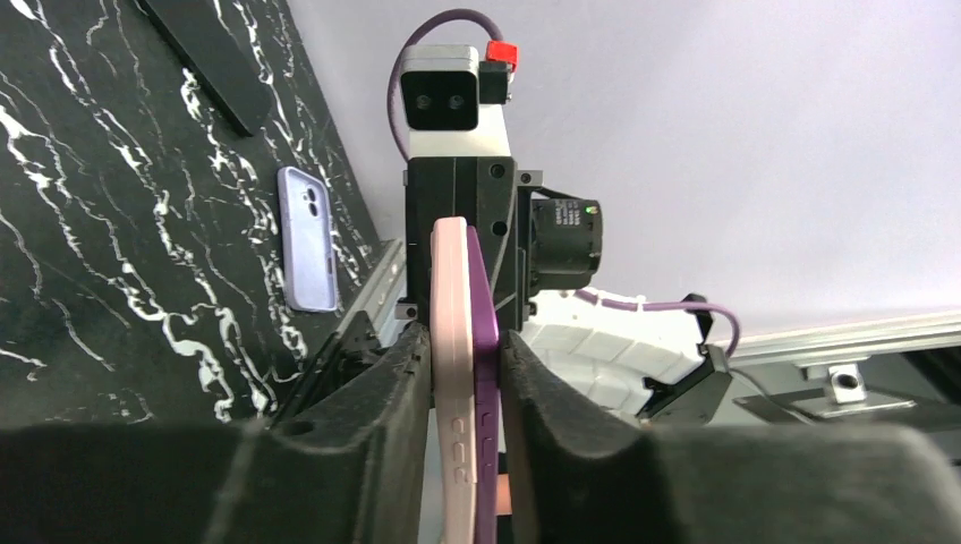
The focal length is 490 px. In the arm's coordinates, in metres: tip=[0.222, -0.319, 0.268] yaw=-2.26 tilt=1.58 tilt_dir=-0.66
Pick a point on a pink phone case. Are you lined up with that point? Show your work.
Pink phone case: at (451, 340)
Going straight down, the gripper lands: left of the picture
Gap right in the picture ≈ -0.013 m (measured parallel to the ground, though from here the point appears right of the landing spot)
Gap up in the picture ≈ -0.011 m
Picture right, in the arm's axes = (cos(yaw), sin(yaw)) = (cos(-2.26), sin(-2.26)) = (-0.636, -0.772)
Picture up, in the arm's axes = (-sin(yaw), cos(yaw)) = (0.772, -0.636)
Move = gap right × picture right + gap up × picture up = -0.013 × (-0.636, -0.772) + (-0.011) × (0.772, -0.636) = (0.000, 0.017) m
Goal = tip + move = (0.222, -0.319) + (0.000, 0.017) = (0.222, -0.302) m
Distance to move = √(0.000² + 0.017²) = 0.017 m
Lined up (within 0.02 m)? 0.017 < 0.02, so yes
